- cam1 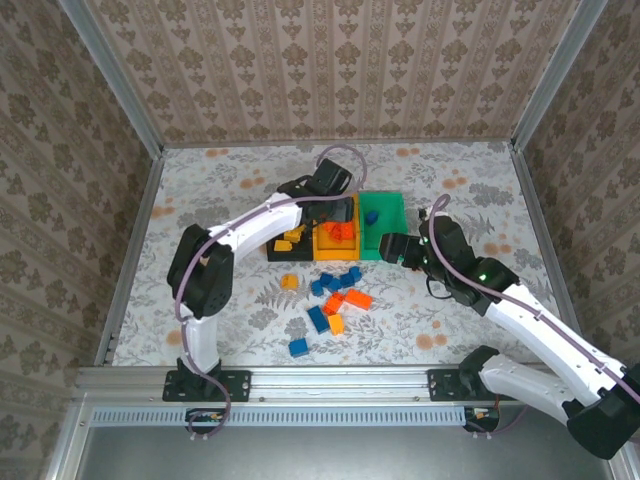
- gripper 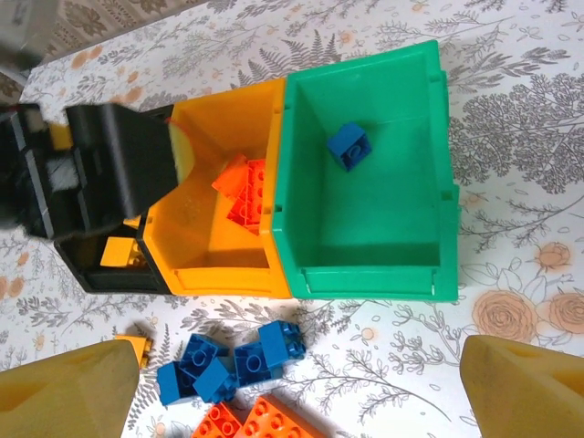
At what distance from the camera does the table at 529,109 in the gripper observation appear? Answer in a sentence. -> Its depth is about 0.29 meters.
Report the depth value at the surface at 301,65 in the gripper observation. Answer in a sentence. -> It's about 0.41 meters away.
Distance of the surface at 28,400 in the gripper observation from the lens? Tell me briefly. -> Roughly 0.06 meters.
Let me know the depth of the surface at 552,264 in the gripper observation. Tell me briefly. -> About 0.25 meters.
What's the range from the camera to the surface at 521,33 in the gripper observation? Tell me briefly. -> Around 0.31 meters.
